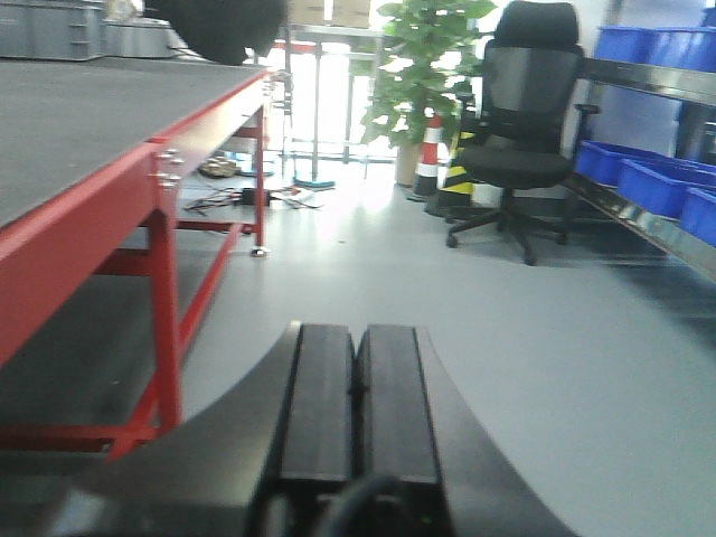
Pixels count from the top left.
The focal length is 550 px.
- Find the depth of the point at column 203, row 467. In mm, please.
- Around 72 mm.
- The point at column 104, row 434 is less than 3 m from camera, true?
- yep
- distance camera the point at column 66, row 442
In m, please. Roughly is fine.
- Depth: 1.19 m.
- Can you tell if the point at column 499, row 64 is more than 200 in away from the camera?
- nope
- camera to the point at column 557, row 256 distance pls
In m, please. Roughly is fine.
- It's roughly 2.61 m from the lens.
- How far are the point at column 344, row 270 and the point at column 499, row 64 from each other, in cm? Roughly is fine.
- 133 cm or so.
